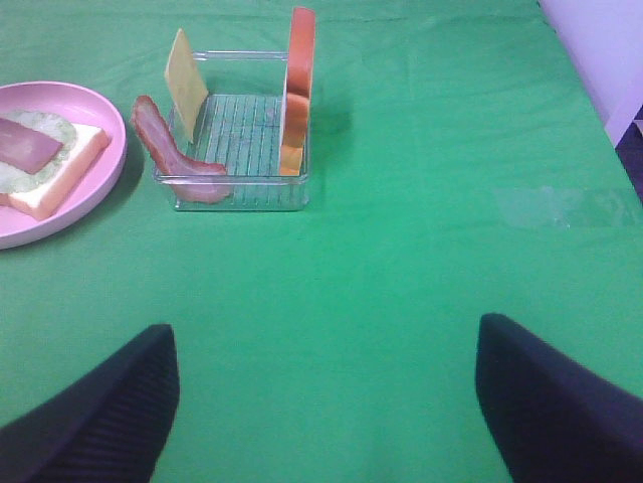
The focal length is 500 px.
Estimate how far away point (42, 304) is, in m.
0.40
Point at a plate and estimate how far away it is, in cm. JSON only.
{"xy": [78, 105], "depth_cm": 52.6}
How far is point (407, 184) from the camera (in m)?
0.48
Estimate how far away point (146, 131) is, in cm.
41.5
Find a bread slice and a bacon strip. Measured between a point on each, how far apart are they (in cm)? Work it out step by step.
Bread slice: at (38, 203), depth: about 43.5 cm
Bacon strip: at (151, 126), depth: about 42.3 cm
Gap in the image plane: about 11.9 cm
Depth gap = 43.5 - 42.3 = 1.2 cm
Distance = sqrt(gap in the image plane^2 + depth gap^2) = sqrt(11.9^2 + 1.2^2) = 12.0 cm
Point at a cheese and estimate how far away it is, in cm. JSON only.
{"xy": [186, 86], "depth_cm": 51.1}
